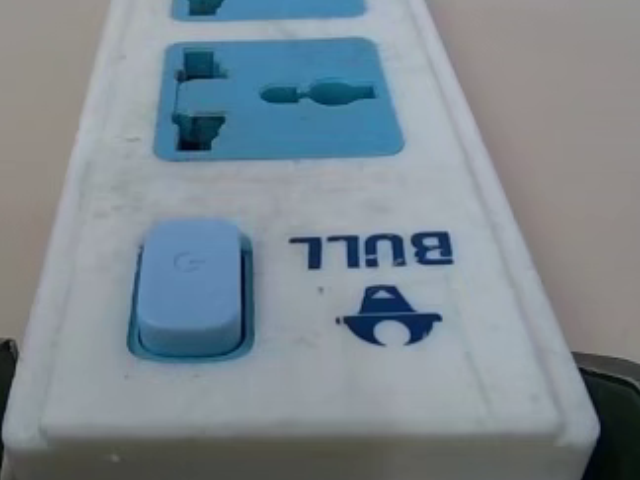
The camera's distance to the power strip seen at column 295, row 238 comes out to 8.7 cm.
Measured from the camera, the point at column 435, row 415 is 7.1 cm away.
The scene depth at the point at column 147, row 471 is 6.9 cm.
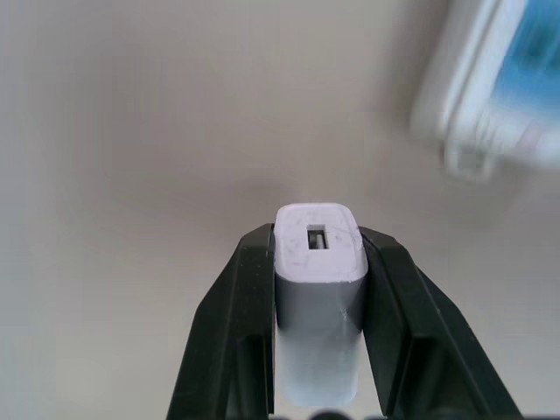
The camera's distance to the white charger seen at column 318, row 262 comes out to 7.9 cm.
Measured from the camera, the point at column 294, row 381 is 9.2 cm away.
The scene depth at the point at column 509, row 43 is 11.8 cm.
